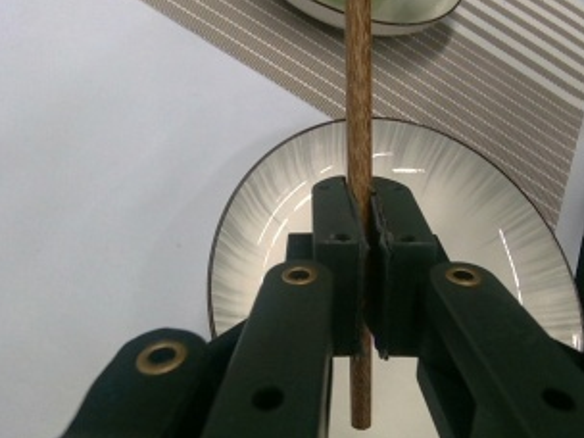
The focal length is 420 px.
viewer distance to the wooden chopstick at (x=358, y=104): 9.8cm.
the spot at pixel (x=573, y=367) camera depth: 5.2cm.
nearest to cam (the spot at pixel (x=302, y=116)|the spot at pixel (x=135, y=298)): The spot at pixel (x=135, y=298).
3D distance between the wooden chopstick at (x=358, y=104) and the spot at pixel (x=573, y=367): 6.9cm.
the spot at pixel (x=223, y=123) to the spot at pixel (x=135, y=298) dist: 11.0cm.
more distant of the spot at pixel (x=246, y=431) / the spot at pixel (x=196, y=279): The spot at pixel (x=196, y=279).
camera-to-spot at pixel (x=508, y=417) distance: 4.8cm.
